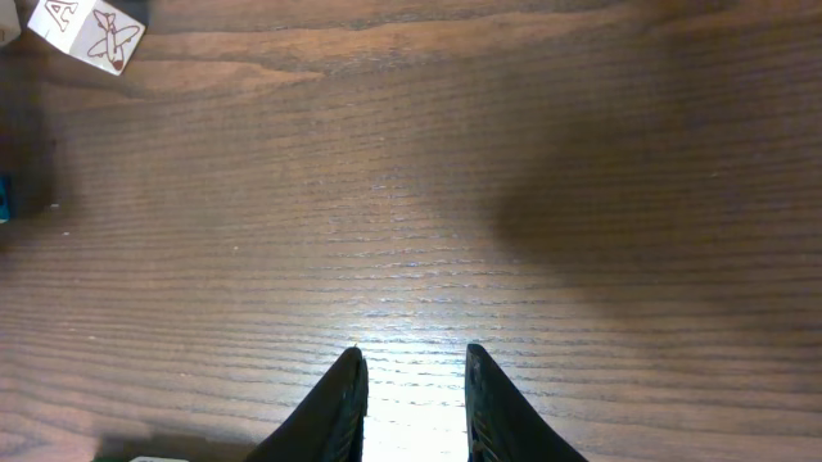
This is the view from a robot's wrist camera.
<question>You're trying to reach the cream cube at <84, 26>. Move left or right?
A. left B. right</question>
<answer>A. left</answer>
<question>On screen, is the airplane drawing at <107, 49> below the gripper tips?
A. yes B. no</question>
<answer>B. no</answer>
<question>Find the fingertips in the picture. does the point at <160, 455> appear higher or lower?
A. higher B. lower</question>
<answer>B. lower</answer>
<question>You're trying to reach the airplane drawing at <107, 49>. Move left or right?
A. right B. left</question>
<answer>B. left</answer>
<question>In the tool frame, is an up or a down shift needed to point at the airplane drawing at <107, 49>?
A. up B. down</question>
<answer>A. up</answer>
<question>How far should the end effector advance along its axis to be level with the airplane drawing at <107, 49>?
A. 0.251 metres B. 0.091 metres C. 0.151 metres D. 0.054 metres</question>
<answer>C. 0.151 metres</answer>
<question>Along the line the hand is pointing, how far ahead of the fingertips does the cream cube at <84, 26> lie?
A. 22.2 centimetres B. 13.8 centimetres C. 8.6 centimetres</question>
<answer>B. 13.8 centimetres</answer>
